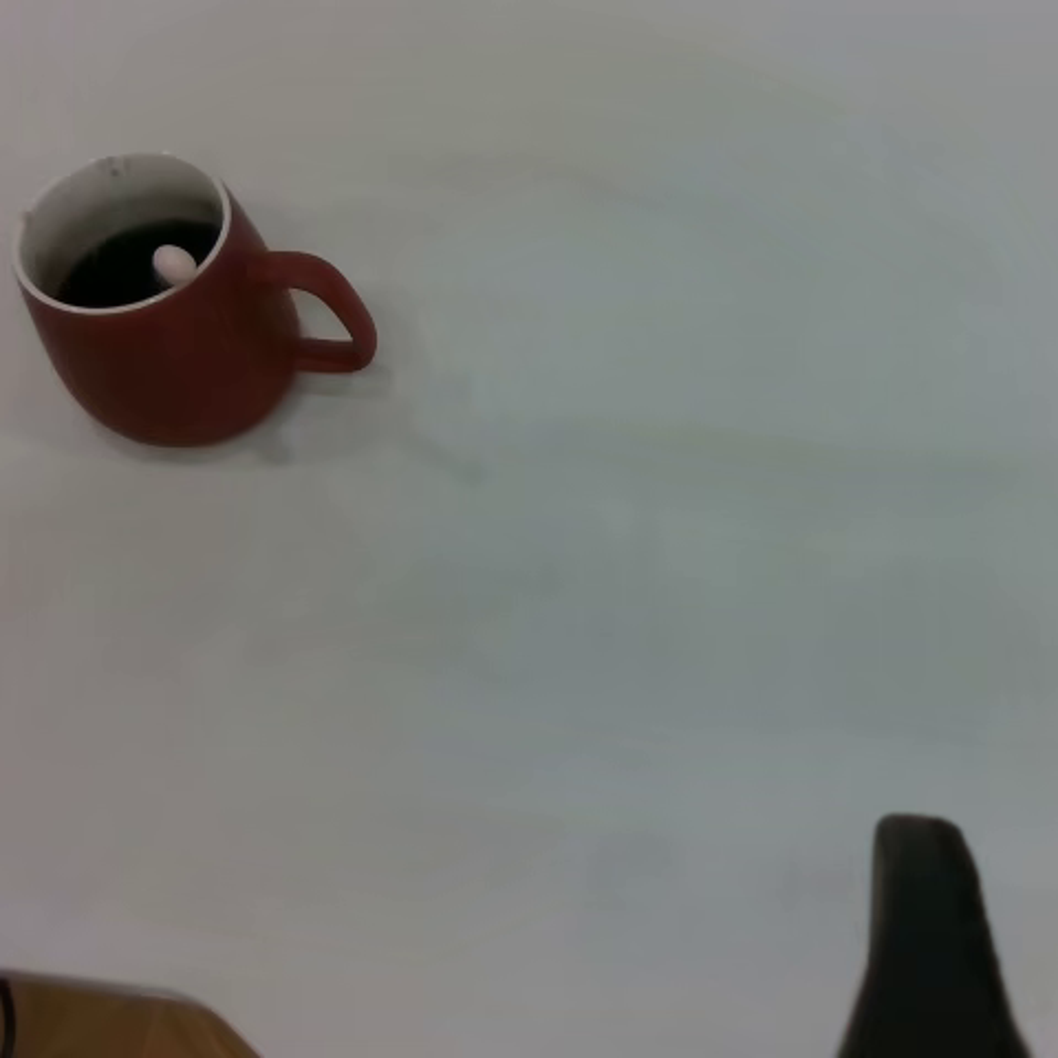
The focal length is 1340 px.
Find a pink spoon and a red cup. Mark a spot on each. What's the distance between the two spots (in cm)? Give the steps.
Pink spoon: at (170, 263), depth ≈ 52.5 cm
Red cup: at (164, 351), depth ≈ 50.4 cm
Difference across the image ≈ 3.8 cm
Depth difference = 52.5 − 50.4 = 2.1 cm
Straight-line distance = √(difference across the image² + depth difference²) = √(3.8² + 2.1²) = 4.3 cm
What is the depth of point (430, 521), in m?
0.545
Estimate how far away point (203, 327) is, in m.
0.507
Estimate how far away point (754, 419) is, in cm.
57.2
